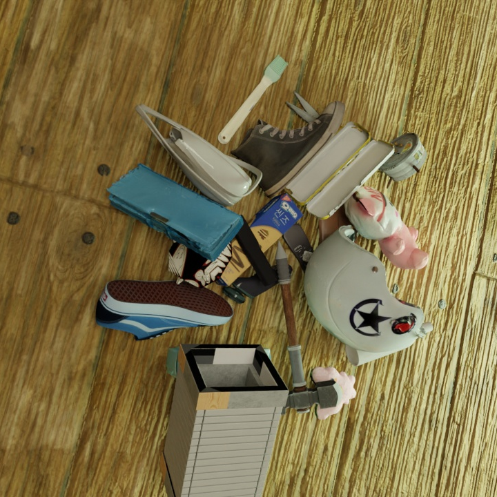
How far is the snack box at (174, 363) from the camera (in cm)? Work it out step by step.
Endpoints: (165, 370), (270, 349)
Actual span ≈ 19.2 cm
Span in pixels = sqrt((270 - 165)^2 + (370 - 349)^2) = 107 px
Focal length ≈ 630 px
Distance = focal length * actual span / span in pixels = 630 * 19.2 / 107 = 113.0 cm
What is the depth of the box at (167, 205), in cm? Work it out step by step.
Endpoints: (119, 180), (231, 241)
Actual span ≈ 21.4 cm
Span in pixels = sqrt((231 - 119)^2 + (241 - 180)^2) = 128 px
Distance = focal length * actual span / span in pixels = 630 * 21.4 / 128 = 105.3 cm
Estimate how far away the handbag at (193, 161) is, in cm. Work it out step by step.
Endpoints: (136, 109), (260, 181)
Actual span ≈ 24.1 cm
Span in pixels = sqrt((260 - 136)^2 + (181 - 109)^2) = 143 px
Distance = focal length * actual span / span in pixels = 630 * 24.1 / 143 = 106.2 cm
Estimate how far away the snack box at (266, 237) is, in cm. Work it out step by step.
Endpoints: (218, 282), (297, 205)
Actual span ≈ 20.6 cm
Span in pixels = sqrt((297 - 218)^2 + (282 - 205)^2) = 110 px
Distance = focal length * actual span / span in pixels = 630 * 20.6 / 110 = 118.0 cm
